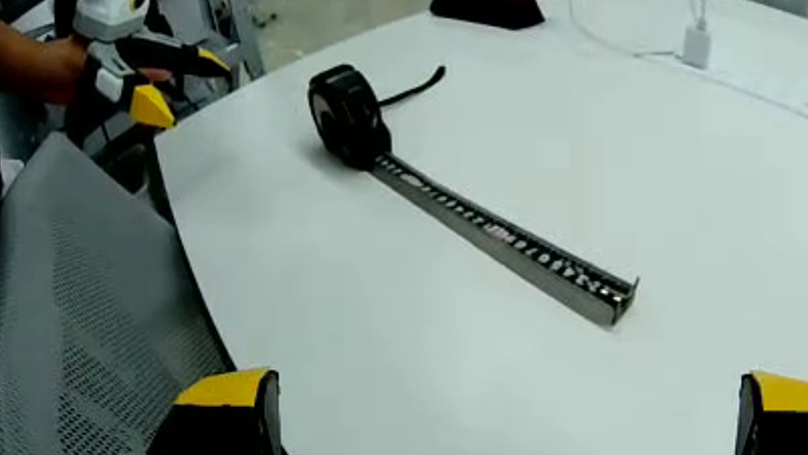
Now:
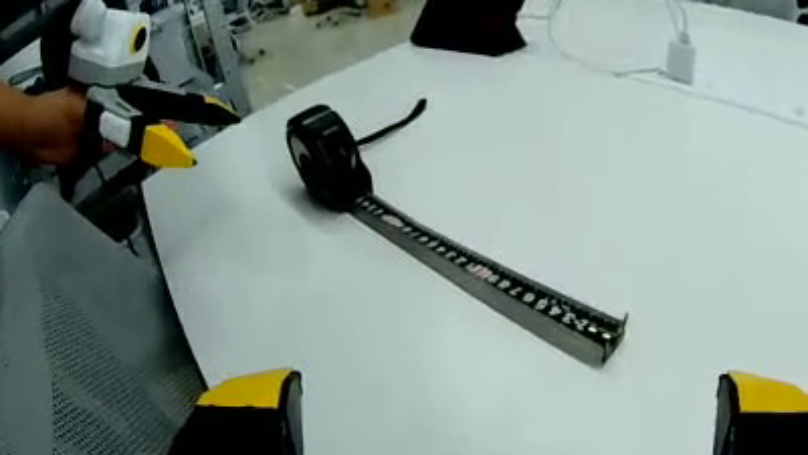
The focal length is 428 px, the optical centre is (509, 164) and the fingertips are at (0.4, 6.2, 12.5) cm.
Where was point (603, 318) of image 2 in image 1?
[615, 281]
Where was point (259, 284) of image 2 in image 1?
[276, 239]
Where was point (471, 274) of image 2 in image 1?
[488, 233]
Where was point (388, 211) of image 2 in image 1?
[407, 170]
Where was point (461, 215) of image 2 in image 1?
[478, 178]
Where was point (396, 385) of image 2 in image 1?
[410, 339]
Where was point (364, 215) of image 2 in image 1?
[383, 173]
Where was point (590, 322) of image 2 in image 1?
[603, 284]
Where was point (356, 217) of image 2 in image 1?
[374, 175]
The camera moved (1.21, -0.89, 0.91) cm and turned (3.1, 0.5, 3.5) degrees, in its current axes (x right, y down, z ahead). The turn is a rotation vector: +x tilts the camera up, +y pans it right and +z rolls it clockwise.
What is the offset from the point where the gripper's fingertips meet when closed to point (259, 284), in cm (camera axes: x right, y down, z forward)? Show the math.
Match in image 1: (276, 239)
Lens distortion: too large to triangulate
Depth by eye ≈ 28.8 cm
Right of the camera ≈ -19.8 cm
Down from the camera ≈ 9.4 cm
From the fingertips = (right, down, depth) - fingertips = (-19.8, 9.4, 28.8) - (0.4, 6.2, 12.5) = (-20.2, 3.2, 16.3) cm
Between the fingers? no
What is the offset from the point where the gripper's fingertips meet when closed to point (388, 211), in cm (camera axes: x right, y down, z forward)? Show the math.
Match in image 1: (407, 170)
Lens distortion: too large to triangulate
Depth by eye ≈ 34.6 cm
Right of the camera ≈ -10.1 cm
Down from the camera ≈ 3.9 cm
From the fingertips = (right, down, depth) - fingertips = (-10.1, 3.9, 34.6) - (0.4, 6.2, 12.5) = (-10.5, -2.3, 22.1) cm
Between the fingers? no
